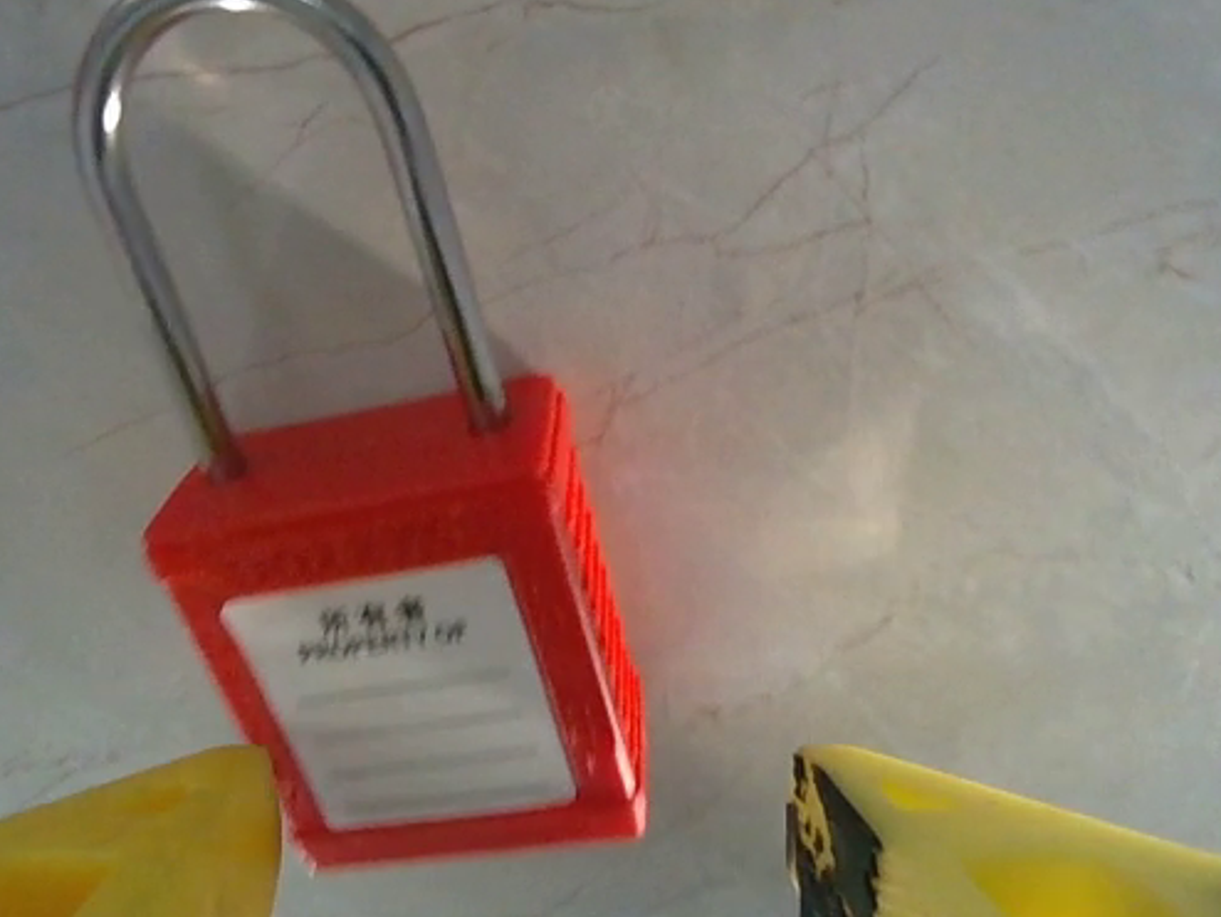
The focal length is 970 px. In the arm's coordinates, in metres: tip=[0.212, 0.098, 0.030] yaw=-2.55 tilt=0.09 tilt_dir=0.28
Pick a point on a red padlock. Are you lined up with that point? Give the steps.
Red padlock: at (409, 631)
Where the gripper would land: (532, 775)
Offset right in the picture ≈ -0.011 m
Offset up in the picture ≈ 0.018 m
Picture right, in the arm's axes = (cos(yaw), sin(yaw)) = (cos(-2.55), sin(-2.55)) = (-0.830, -0.558)
Picture up, in the arm's axes = (-sin(yaw), cos(yaw)) = (0.558, -0.830)
Move = offset right × picture right + offset up × picture up = -0.011 × (-0.830, -0.558) + 0.018 × (0.558, -0.830) = (0.019, -0.009) m
Goal = tip + move = (0.212, 0.098) + (0.019, -0.009) = (0.231, 0.089) m
Length of the move = √(0.019² + (-0.009)²) = 0.021 m
Lined up (within 0.02 m)? 0.021 ≥ 0.02, so no
